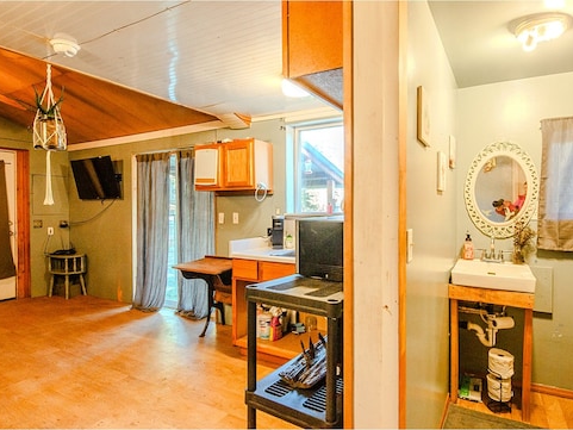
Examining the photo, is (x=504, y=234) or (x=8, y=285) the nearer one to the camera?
(x=504, y=234)

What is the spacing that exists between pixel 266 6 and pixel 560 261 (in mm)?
2534

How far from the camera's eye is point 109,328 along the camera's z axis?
12.6 feet

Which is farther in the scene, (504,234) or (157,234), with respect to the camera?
(157,234)

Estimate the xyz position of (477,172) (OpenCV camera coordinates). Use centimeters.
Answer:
(148, -33, 255)

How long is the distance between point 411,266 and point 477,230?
1701mm

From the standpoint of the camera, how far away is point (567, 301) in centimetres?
225

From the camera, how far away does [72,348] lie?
3.33 metres

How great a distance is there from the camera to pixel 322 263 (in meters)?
1.48

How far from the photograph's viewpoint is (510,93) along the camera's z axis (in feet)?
7.88

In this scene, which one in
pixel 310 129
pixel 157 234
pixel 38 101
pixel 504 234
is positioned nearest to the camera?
pixel 38 101

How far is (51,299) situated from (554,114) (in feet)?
20.4

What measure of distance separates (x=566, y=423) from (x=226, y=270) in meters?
2.74

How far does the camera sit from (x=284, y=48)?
1.32m

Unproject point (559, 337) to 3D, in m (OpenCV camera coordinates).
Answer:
(1.93, 0.87, 2.27)

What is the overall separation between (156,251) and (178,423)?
258cm

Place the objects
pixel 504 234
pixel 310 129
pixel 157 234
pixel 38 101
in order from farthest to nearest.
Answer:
pixel 157 234 > pixel 310 129 > pixel 504 234 > pixel 38 101

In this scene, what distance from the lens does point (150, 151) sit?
4507mm

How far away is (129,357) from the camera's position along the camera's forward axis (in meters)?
3.09

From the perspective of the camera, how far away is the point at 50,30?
2101 mm

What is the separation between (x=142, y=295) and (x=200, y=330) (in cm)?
121

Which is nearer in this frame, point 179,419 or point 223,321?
point 179,419

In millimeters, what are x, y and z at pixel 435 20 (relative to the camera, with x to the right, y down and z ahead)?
(739, -960, 1636)
